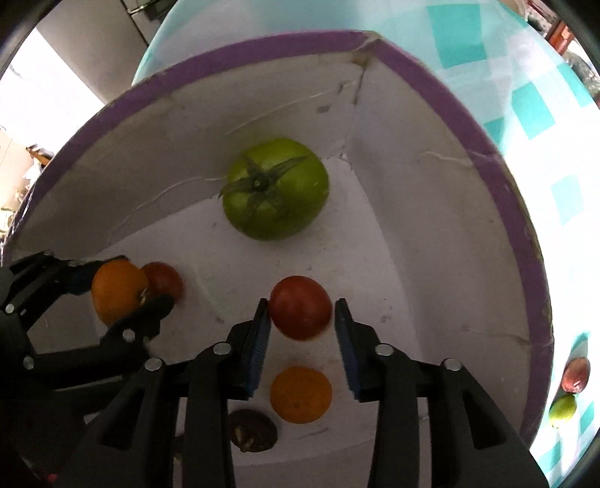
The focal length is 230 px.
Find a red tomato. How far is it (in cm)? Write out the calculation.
Pixel: (300, 308)
Opposite edges: (285, 278), (315, 336)
Apparent size = √((315 - 285)² + (336 - 278)²) = 65 px
Physical size ≈ 3.2 cm
Distance from the camera = focal length · physical size / apparent size = 230 · 3.2 / 65 = 11.3 cm
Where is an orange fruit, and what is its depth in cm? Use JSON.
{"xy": [118, 291], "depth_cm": 10.1}
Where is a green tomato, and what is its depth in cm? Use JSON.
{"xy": [276, 187], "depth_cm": 12.1}
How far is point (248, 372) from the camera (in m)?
0.070
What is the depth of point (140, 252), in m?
0.173
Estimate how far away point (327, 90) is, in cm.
10.6
